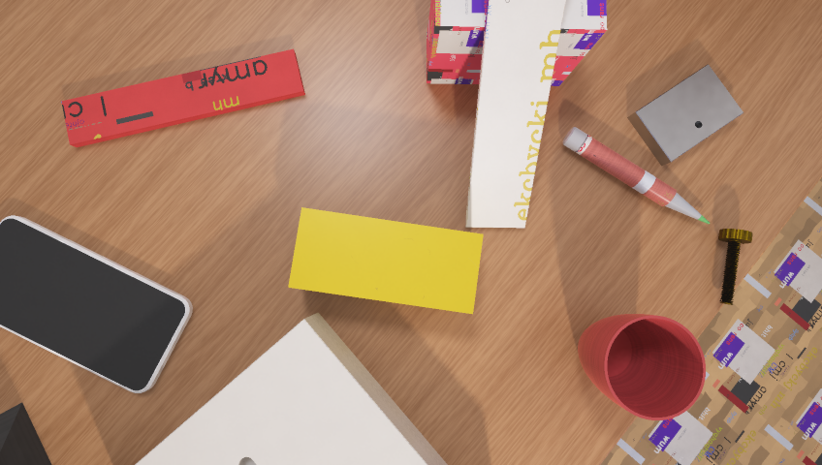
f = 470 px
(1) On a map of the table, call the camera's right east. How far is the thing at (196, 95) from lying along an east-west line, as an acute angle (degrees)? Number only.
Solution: 14
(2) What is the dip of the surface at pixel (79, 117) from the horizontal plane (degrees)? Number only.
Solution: 0
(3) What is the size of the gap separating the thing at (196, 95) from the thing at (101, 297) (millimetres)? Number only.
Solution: 58
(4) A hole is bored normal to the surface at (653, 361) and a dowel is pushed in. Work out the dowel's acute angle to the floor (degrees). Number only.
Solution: 12
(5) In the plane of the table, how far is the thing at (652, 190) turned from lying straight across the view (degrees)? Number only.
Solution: 33
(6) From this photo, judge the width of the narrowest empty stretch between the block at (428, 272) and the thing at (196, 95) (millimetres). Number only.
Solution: 86
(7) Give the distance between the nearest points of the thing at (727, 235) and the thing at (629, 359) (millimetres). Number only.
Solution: 61
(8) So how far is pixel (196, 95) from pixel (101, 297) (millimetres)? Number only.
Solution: 150
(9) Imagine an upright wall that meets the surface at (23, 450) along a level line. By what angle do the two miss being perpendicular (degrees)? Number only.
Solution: 90
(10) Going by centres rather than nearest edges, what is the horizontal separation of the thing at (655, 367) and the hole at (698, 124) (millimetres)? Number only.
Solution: 170
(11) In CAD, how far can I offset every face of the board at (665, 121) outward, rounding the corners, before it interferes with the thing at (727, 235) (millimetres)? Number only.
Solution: 58
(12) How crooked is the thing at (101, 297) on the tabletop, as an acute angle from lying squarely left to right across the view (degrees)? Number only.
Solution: 26
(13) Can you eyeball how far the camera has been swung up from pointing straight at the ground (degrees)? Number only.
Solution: 6
